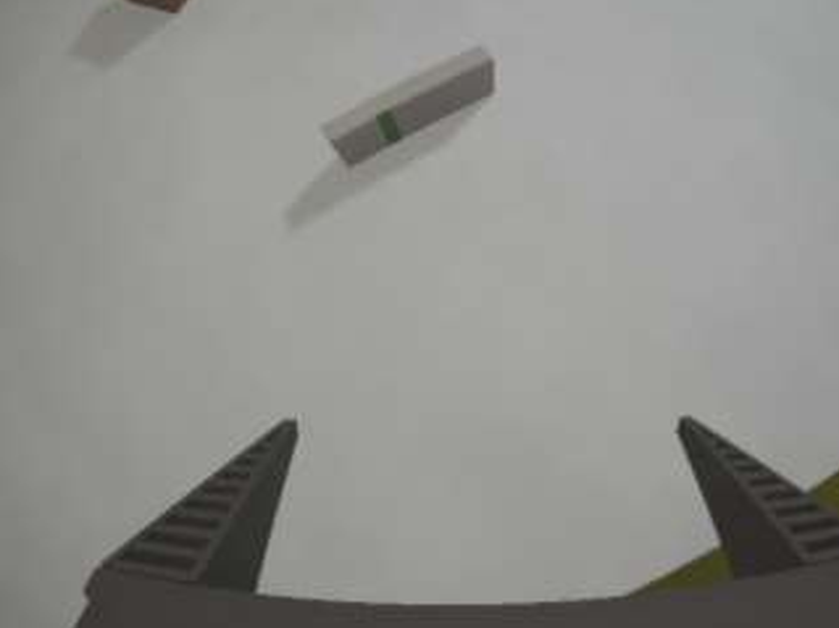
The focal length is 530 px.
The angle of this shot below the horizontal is 80 deg.
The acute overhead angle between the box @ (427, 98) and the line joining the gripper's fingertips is 28 deg.
